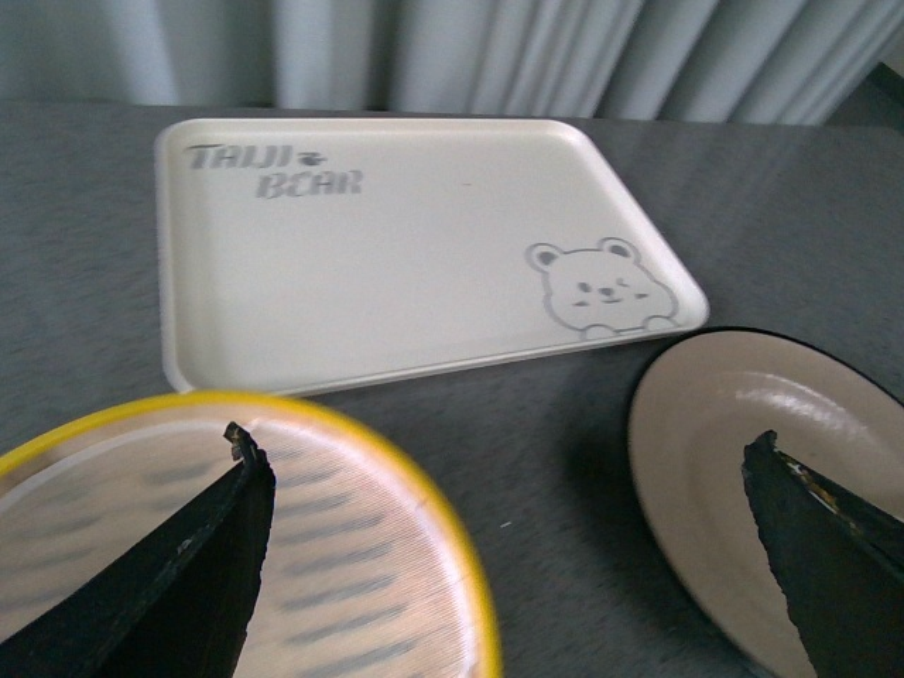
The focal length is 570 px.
[request] How far away along the pointing direction is the plate seen at (723, 387) from the gripper fingertips in centimeters?
[reply] 21.9 cm.
[request] What lateral correction lines the TCP up with the plate seen at (723, 387) in centimeters?
[reply] Right 16.5 cm.
